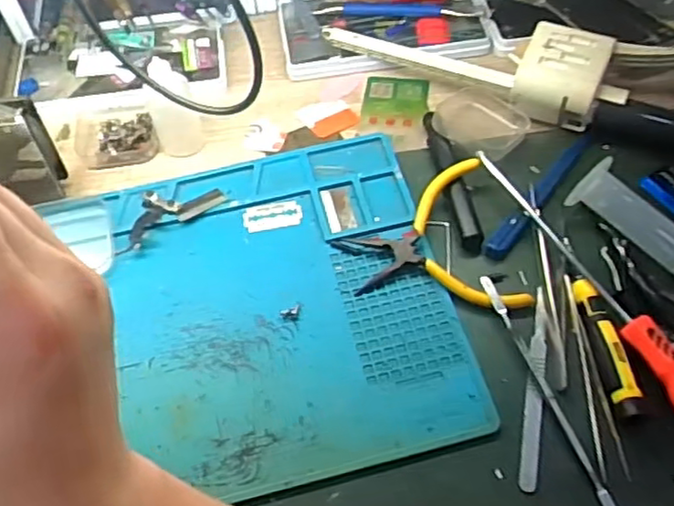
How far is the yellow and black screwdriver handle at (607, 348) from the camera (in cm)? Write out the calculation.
Edge pixels: (579, 278), (635, 416)
Real size parallel to the image plane ~ 9.0 cm
Apparent size = sqrt((635 - 579)**2 + (416 - 278)**2) = 149 px
Focal length ~ 670 px
Depth = focal length * real size / apparent size = 670 * 9.0 / 149 = 40.5 cm
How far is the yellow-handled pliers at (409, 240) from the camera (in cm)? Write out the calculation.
Edge pixels: (331, 242), (534, 303)
Real size parallel to the image plane ~ 14.6 cm
Apparent size = sqrt((534 - 331)**2 + (303 - 242)**2) = 212 px
Depth = focal length * real size / apparent size = 670 * 14.6 / 212 = 46.1 cm
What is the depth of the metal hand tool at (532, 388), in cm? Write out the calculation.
Edge pixels: (541, 288), (526, 493)
Real size parallel to the image plane ~ 12.5 cm
Apparent size = sqrt((541 - 526)**2 + (493 - 288)**2) = 206 px
Depth = focal length * real size / apparent size = 670 * 12.5 / 206 = 40.7 cm
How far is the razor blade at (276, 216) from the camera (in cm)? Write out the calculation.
Edge pixels: (242, 221), (302, 211)
Real size parallel to the image plane ~ 4.5 cm
Apparent size = sqrt((302 - 242)**2 + (221 - 211)**2) = 61 px
Depth = focal length * real size / apparent size = 670 * 4.5 / 61 = 49.4 cm
